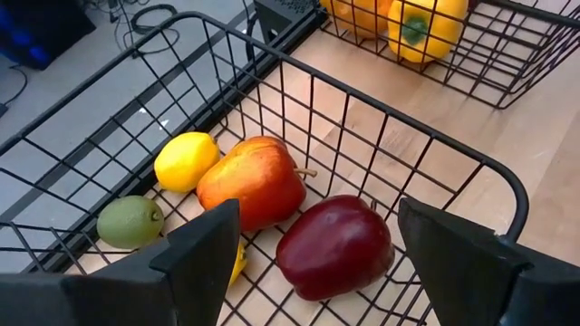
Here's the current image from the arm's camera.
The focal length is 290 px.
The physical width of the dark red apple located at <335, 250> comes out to 7.9 cm.
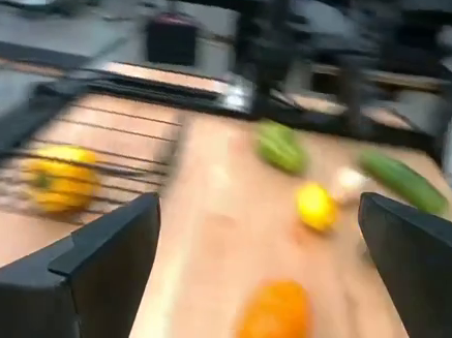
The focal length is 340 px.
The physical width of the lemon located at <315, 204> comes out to 5.0 cm.
